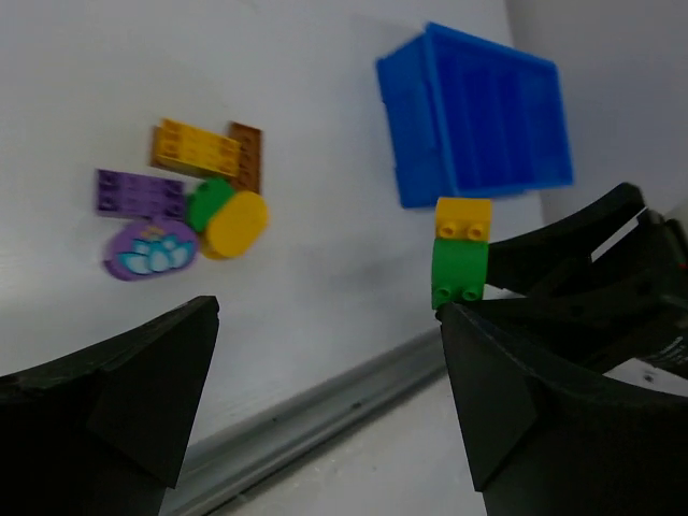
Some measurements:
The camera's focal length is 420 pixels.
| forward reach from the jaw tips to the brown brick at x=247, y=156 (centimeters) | 23.6 |
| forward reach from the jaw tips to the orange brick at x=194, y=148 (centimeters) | 19.4 |
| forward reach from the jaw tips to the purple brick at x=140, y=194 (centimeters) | 15.4 |
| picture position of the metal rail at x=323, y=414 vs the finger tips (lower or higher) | lower |
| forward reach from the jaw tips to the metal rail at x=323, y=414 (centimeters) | 7.2 |
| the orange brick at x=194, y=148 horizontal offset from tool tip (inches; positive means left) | 4.4 |
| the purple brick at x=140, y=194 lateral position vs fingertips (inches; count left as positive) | 5.8 |
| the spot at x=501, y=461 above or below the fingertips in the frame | below |
